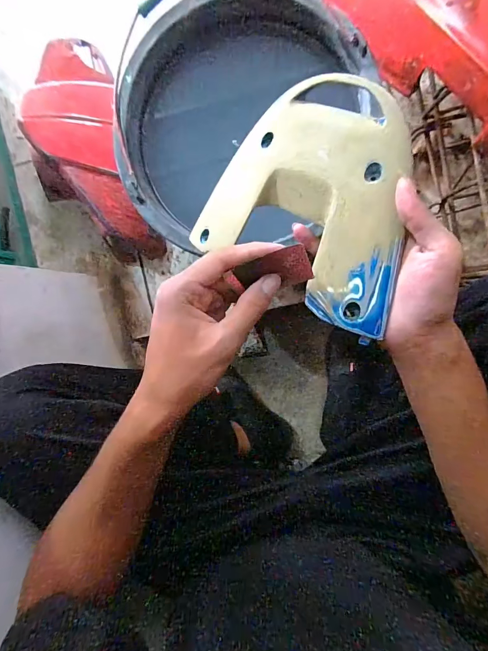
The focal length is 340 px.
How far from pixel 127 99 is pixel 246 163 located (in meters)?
0.222

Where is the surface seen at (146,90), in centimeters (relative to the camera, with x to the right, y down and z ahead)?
(-12.2, -29.4, 43.0)

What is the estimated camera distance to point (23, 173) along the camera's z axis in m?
0.692

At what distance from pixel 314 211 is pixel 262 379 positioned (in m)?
0.482

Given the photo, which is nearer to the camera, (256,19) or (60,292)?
(256,19)

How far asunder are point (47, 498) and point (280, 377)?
0.463 meters

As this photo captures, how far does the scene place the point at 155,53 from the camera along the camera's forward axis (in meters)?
0.415

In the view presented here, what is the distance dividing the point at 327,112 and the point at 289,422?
0.584 meters

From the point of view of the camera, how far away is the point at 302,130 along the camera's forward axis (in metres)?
0.271

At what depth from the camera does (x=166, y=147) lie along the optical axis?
46.7cm

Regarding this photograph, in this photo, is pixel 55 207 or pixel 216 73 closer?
pixel 216 73

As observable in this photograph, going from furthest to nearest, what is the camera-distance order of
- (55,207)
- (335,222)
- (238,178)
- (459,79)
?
(55,207)
(459,79)
(238,178)
(335,222)

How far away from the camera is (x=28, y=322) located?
1.513 ft

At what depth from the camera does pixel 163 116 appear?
450mm

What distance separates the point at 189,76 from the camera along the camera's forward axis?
43.6cm

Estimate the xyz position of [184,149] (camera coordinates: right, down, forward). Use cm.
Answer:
(-8.2, -24.5, 47.7)

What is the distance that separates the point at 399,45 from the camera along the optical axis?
15.87 inches

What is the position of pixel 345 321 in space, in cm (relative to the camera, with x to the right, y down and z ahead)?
(8.2, -0.3, 27.3)

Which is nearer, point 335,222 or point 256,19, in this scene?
point 335,222

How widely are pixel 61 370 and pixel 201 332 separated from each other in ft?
0.786

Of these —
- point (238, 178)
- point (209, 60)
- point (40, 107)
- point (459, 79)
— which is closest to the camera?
point (238, 178)

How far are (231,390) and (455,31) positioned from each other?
24.49 inches

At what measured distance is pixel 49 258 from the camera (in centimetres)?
71.7
